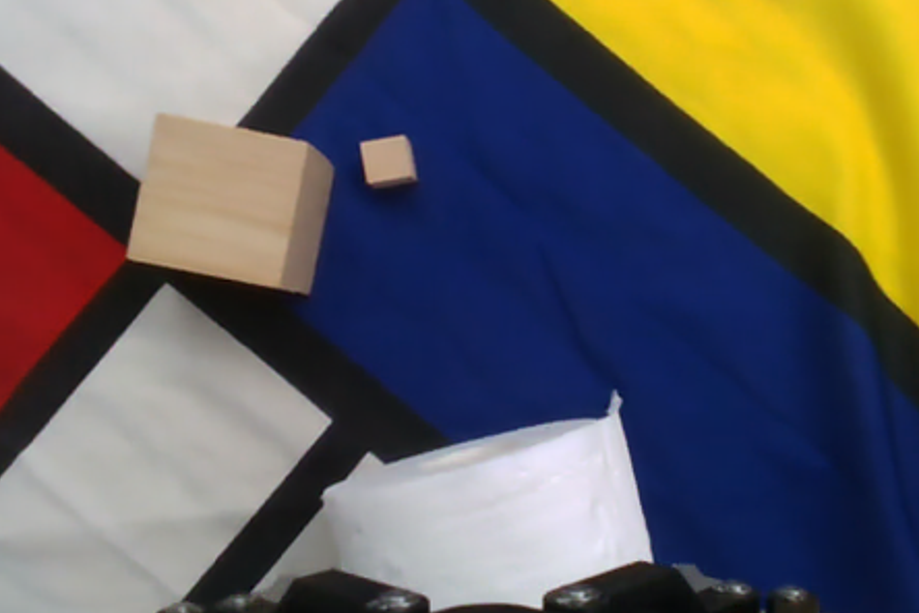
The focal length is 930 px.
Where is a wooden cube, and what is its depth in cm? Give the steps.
Position in the image: (236, 185)
Endpoints: (142, 185), (323, 221)
Apparent size = √((323 - 142)² + (221 - 185)²) = 185 px
Actual size ≈ 7.3 cm
Depth = focal length × actual size / apparent size = 930 × 7.3 / 185 = 36.7 cm
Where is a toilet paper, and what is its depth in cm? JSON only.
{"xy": [485, 520], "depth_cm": 31.1}
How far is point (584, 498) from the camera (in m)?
0.32
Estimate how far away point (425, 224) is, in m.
0.42
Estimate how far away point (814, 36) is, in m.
0.43
